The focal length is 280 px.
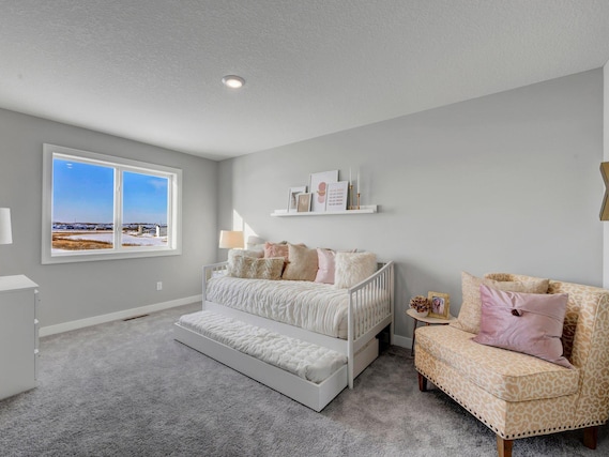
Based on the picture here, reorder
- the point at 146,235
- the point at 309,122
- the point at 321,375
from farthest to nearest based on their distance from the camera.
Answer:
the point at 146,235 > the point at 309,122 > the point at 321,375

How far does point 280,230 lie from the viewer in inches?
164

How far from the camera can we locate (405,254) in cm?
307

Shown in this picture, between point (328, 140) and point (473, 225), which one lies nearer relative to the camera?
point (473, 225)

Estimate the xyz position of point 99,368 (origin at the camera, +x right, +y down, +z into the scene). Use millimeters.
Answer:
(-1802, 1226, 2402)

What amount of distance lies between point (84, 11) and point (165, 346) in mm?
2793

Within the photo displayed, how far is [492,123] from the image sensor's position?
103 inches

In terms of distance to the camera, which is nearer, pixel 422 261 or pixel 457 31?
pixel 457 31

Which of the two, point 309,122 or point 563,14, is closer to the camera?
point 563,14

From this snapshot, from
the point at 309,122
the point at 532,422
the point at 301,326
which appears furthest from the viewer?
the point at 309,122

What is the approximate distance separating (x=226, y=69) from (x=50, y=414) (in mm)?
2686

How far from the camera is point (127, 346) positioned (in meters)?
2.86

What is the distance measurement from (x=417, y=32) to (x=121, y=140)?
369cm

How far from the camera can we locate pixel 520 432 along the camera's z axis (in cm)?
153

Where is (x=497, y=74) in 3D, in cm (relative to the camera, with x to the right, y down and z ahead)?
(149, -120, 229)

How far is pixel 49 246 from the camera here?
308 centimetres

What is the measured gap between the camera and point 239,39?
1793mm

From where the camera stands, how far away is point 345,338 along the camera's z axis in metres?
2.31

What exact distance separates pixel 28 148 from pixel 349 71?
341 centimetres

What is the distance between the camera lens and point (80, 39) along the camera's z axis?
5.74 ft

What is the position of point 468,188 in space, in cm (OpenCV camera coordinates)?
(152, -37, 274)

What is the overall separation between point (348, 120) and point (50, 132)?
3355 mm

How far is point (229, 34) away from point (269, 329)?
245 centimetres
